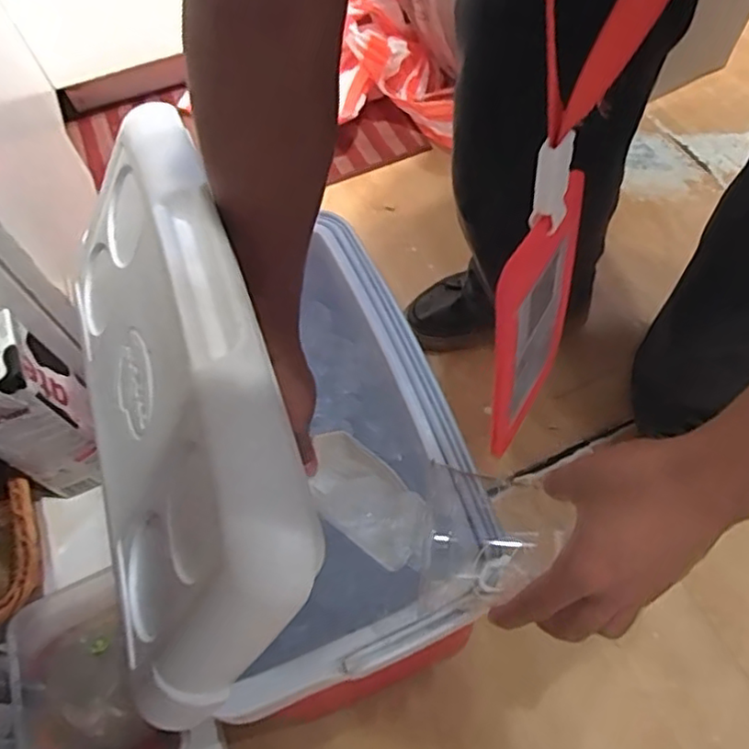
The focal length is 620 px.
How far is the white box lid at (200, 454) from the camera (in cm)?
39.3
